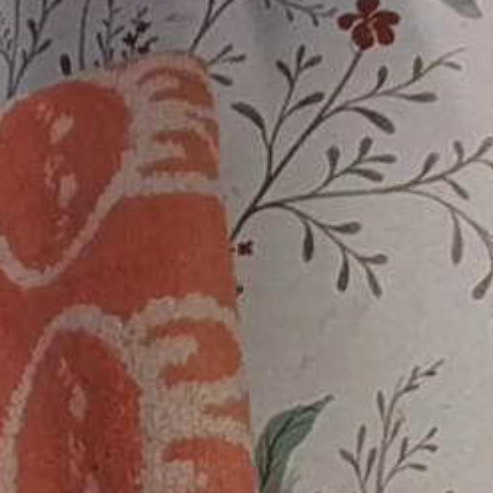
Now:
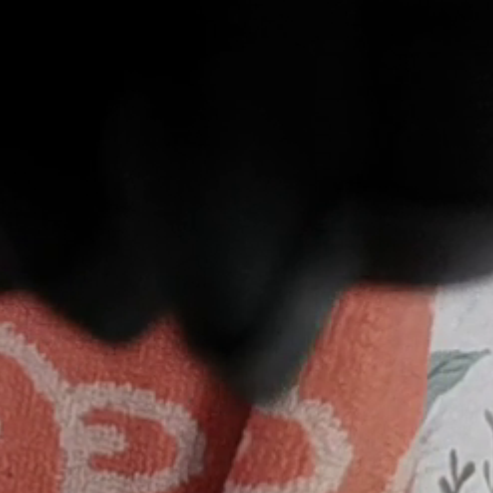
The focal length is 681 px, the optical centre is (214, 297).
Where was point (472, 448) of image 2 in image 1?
[335, 485]
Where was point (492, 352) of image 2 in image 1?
[334, 396]
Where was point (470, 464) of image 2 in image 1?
out of view
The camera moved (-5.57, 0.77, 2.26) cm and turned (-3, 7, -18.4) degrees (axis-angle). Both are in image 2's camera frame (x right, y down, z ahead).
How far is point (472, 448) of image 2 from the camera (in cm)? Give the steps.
Match in image 1: (335, 485)
Lens distortion: too large to triangulate
Depth by eye ≈ 12.7 cm
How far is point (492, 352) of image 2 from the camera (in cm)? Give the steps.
Match in image 1: (334, 396)
Lens distortion: too large to triangulate
Depth by eye ≈ 13.2 cm
